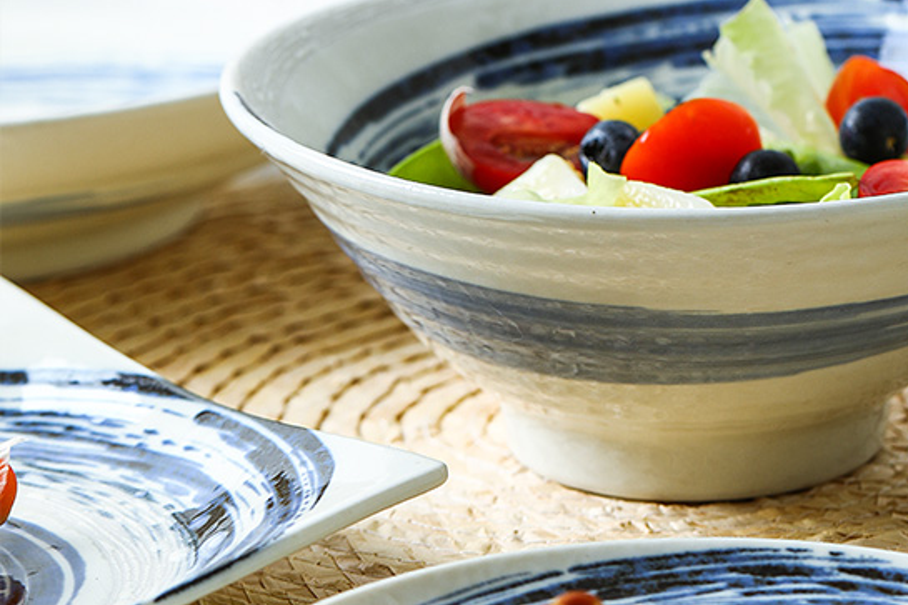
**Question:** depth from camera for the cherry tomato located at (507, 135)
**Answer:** It's about 79.7 cm away.

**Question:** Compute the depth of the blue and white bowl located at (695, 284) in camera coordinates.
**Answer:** 67.3 cm.

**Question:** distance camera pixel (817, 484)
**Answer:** About 75.0 cm.

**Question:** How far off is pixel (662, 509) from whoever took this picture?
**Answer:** It's roughly 73.7 cm from the lens.

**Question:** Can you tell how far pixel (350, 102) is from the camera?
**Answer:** I'd say 80.8 cm.

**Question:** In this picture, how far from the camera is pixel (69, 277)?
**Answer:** Depth: 91.3 cm.

